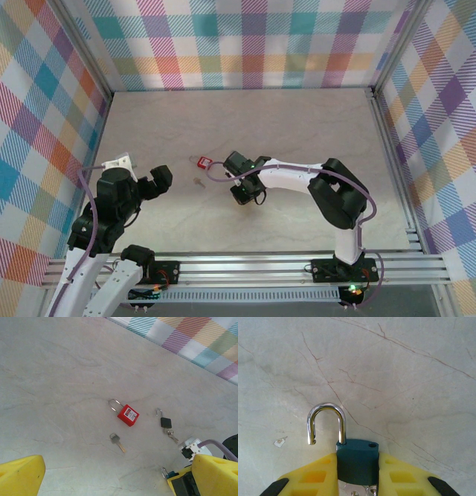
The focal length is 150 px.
Is the gripper lined up with the shackle seen at column 327, row 406 to within 3 cm?
Answer: No.
What two moves in the plane at right angles to the fingers would put the TCP in line with the blue lock seen at column 357, row 460? Give it in cm. No need to be exact. Positive means right and down.
Answer: 0, -1
if the hand moves 2 cm straight ahead, does it still fall short of the shackle seen at column 327, row 406
Answer: No.
